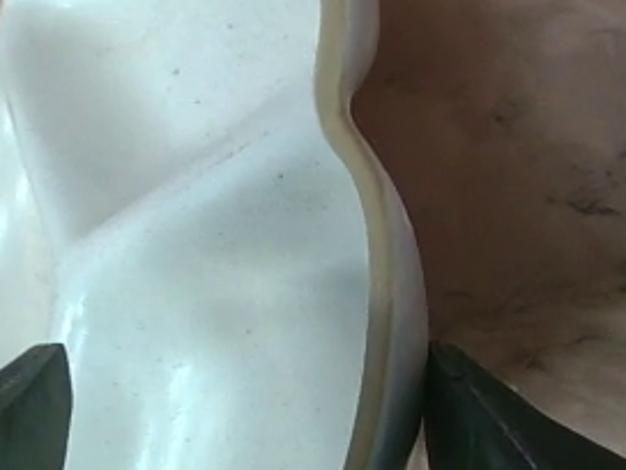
* **farther of the spot at <65, 385> and the spot at <215, 102>:** the spot at <215, 102>
* **estimated depth of the spot at <153, 185>:** 190 mm
* **the spot at <35, 362>–the spot at <505, 344> distance:** 127 mm
* **depth of the spot at <449, 261>:** 228 mm
* **range the spot at <449, 261> to the spot at <215, 102>:** 79 mm
